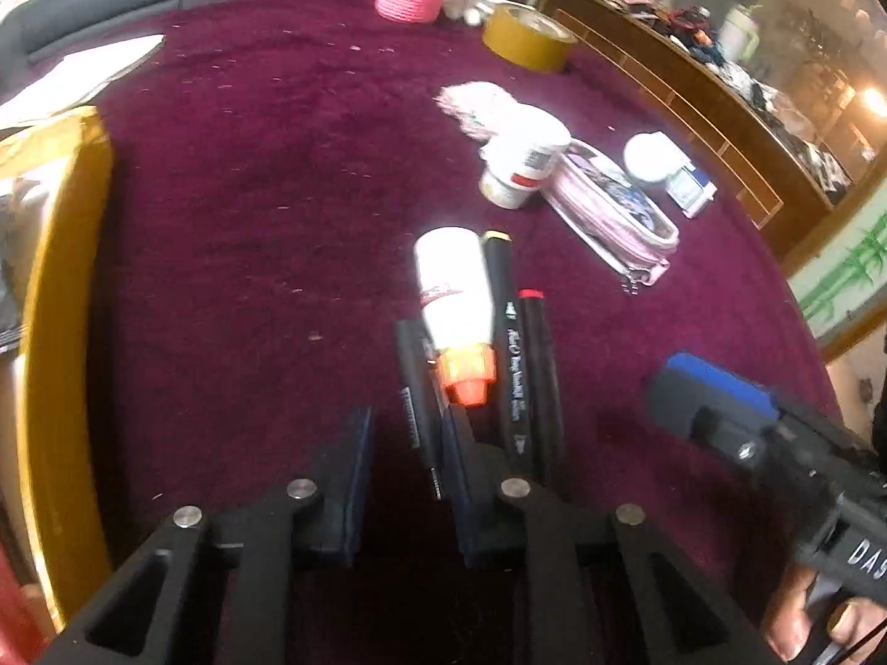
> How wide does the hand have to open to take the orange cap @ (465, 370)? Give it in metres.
0.020 metres or so.
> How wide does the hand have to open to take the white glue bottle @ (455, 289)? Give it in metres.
0.026 metres or so.
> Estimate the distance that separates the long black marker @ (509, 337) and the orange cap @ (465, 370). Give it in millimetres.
I'd say 25 millimetres.
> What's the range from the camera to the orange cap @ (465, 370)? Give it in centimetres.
It's roughly 13.4 centimetres from the lens.
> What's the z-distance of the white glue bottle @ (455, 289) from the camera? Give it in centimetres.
Looks like 14.2 centimetres.
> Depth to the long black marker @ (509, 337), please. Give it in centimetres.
About 14.6 centimetres from the camera.
